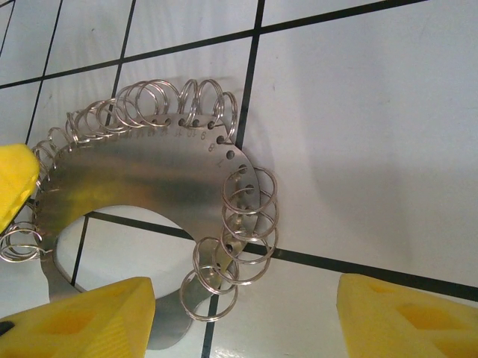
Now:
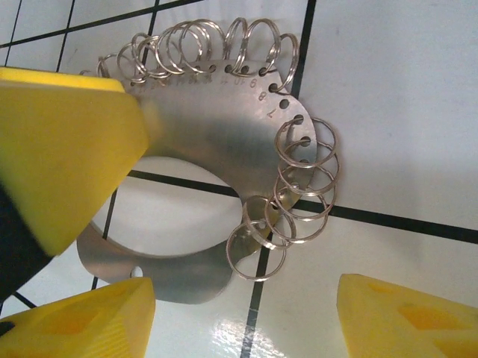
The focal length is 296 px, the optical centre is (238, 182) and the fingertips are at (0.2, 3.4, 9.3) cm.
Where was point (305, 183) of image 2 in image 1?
[251, 228]
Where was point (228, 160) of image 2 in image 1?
[183, 207]
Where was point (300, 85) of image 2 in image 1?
[243, 136]
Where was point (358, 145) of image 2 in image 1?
[293, 190]
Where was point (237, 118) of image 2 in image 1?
[190, 168]
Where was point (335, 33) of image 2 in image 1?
[272, 88]
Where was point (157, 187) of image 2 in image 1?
[122, 232]
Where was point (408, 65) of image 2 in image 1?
[331, 119]
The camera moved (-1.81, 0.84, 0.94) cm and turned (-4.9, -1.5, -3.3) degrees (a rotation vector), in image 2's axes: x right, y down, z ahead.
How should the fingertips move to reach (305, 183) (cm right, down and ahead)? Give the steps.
In image 1: (251, 228)
Lens distortion: small
Corrected for the turn = (251, 228) rotated by (4.9, 1.5, 3.3) degrees = (257, 203)
Parallax in x = 257 - 305 = -48 px
Pixels from centre = 257 - 238 = 19 px
Depth = (focal length × move right - pixels from centre × move ahead) / parallax = (296 × (-1.81) - 19 × 0.94) / (-48) = (-535.76 - 17.86) / (-48) = -553.62 / (-48) = 11.5 cm
Right of the camera = (x - centre x) × depth / focal length = (305 - 238) × 11.5 / 296 = 2.6 cm
Down from the camera = (y - centre y) × depth / focal length = (183 - 182) × 11.5 / 296 = 0.0 cm
From the fingertips = (right, down, depth) - fingertips = (2.6, 0.0, 11.5) - (0.2, 3.4, 9.3) = (2.4, -3.4, 2.2) cm
If I closed now, would that point be between the fingertips? no
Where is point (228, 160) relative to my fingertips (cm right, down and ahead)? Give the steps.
In image 1: (183, 207)
Lens distortion: small
Corrected for the turn = (183, 207) rotated by (4.9, 1.5, 3.3) degrees = (191, 179)
Parallax in x = 191 - 228 = -37 px
Pixels from centre = 191 - 238 = -47 px
Depth = (focal length × move right - pixels from centre × move ahead) / parallax = (296 × (-1.81) - (-47) × 0.94) / (-37) = (-535.76 - (-44.18)) / (-37) = -491.58 / (-37) = 13.3 cm
Right of the camera = (x - centre x) × depth / focal length = (228 - 238) × 13.3 / 296 = -0.4 cm
Down from the camera = (y - centre y) × depth / focal length = (160 - 182) × 13.3 / 296 = -1.0 cm
From the fingertips = (right, down, depth) - fingertips = (-0.4, -1.0, 13.3) - (0.2, 3.4, 9.3) = (-0.6, -4.4, 4.0) cm
If I closed now, would that point be between the fingertips? no
